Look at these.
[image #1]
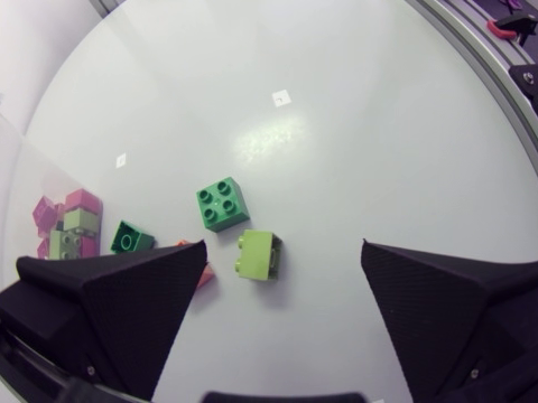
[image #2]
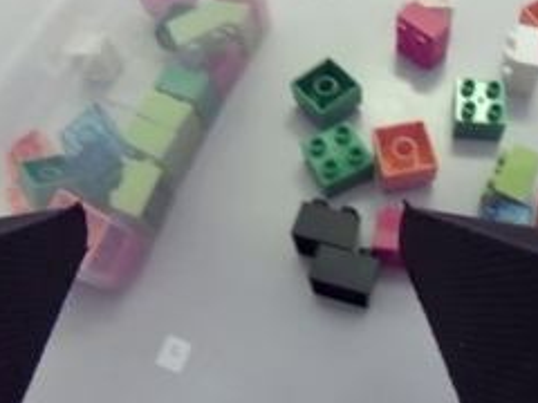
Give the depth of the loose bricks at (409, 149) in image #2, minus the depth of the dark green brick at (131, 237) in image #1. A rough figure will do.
79mm
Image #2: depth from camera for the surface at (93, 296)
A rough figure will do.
roughly 291mm
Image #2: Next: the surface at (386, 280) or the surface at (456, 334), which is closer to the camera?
the surface at (456, 334)
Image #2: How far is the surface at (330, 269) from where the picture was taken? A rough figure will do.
roughly 244mm
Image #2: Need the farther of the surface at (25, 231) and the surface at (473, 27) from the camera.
the surface at (473, 27)
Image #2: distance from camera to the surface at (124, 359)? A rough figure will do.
roughly 273mm
